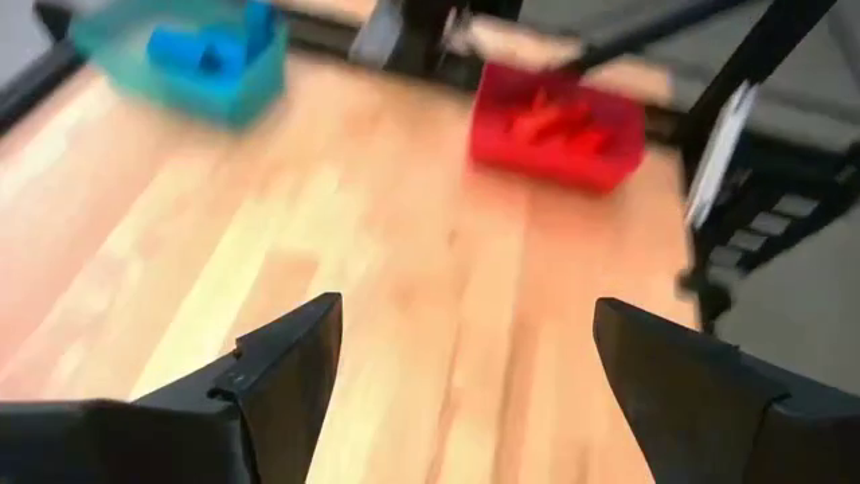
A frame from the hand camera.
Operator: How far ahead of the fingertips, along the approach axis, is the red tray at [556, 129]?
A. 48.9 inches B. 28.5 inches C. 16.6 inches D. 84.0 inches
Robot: C
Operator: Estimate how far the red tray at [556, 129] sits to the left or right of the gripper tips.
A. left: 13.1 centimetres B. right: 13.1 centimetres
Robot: B
